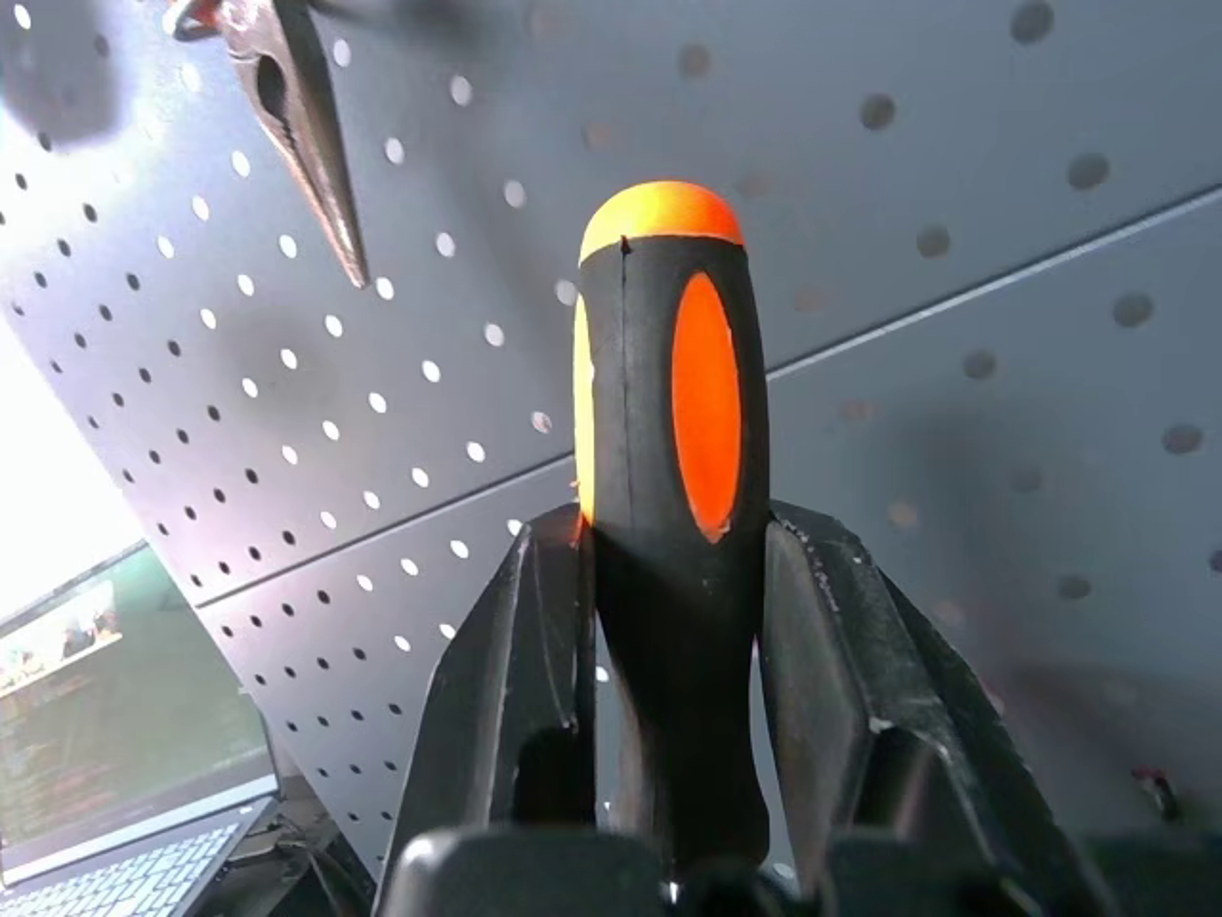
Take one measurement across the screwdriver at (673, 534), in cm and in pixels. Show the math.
Physical size ≈ 8.3 cm
Opposite edges: (666, 182), (680, 871)
Apparent size = √((680 − 666)² + (871 − 182)²) = 689 px
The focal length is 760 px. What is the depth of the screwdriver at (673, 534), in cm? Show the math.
Depth = focal length × physical size / apparent size = 760 × 8.3 / 689 = 9.2 cm
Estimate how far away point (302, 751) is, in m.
0.33
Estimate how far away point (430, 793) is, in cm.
6.2
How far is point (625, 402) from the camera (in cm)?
8.9
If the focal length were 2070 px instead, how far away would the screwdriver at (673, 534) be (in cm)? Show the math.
Depth = focal length × physical size / apparent size = 2070 × 8.3 / 689 = 24.9 cm
